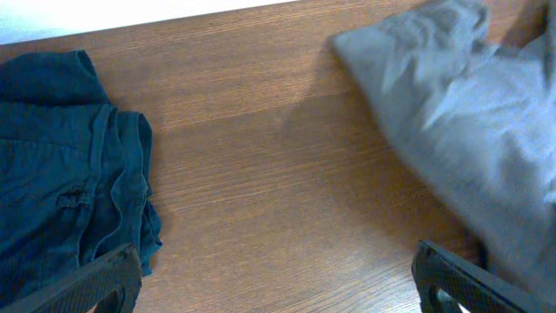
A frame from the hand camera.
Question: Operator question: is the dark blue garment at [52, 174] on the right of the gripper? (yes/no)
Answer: No.

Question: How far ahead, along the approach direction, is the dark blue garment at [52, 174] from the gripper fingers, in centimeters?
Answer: 18.1 cm.

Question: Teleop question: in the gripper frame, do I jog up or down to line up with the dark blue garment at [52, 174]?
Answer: Down.

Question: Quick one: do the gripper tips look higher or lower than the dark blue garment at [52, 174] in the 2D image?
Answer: Lower.

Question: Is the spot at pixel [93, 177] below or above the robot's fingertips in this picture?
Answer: Above.

